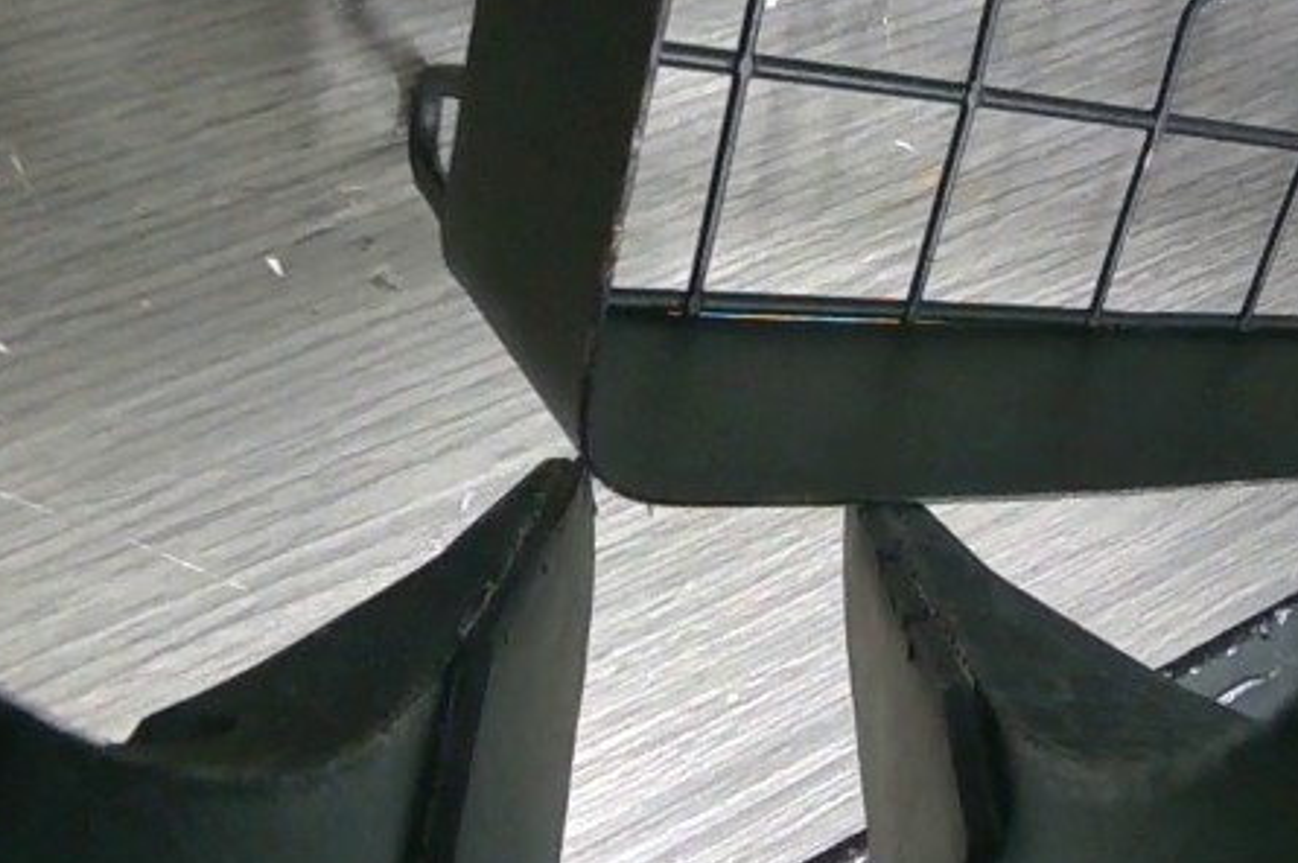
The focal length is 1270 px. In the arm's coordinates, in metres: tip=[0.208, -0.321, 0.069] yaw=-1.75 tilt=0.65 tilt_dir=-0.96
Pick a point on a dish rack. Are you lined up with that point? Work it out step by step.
Dish rack: at (902, 392)
Spot straight below the gripper: (696, 483)
Gap right in the image ≈ 0.045 m
Gap up in the image ≈ -0.006 m (as if seen from straight overhead; perspective puts the point's pixel above the landing spot)
Image right, in the arm's axes = (cos(yaw), sin(yaw)) = (cos(-1.75), sin(-1.75)) = (-0.178, -0.984)
Image up, in the arm's axes = (-sin(yaw), cos(yaw)) = (0.984, -0.178)
Move = gap right * image right + gap up * image up = 0.045 * (-0.178, -0.984) + (-0.006) * (0.984, -0.178) = (-0.014, -0.043) m
Target = tip + move = (0.208, -0.321) + (-0.014, -0.043) = (0.194, -0.364) m
Length of the move = sqrt((-0.014)^2 + (-0.043)^2) = 0.045 m
Lined up (within 0.02 m)? 0.045 >= 0.02, so no
